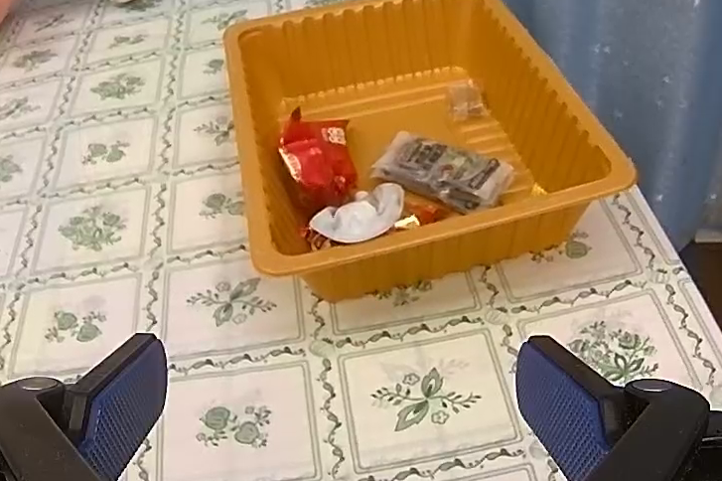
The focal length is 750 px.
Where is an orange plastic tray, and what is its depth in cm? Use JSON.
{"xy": [379, 63], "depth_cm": 58.6}
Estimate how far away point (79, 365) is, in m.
0.407
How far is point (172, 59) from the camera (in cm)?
65.4
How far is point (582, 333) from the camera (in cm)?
38.4
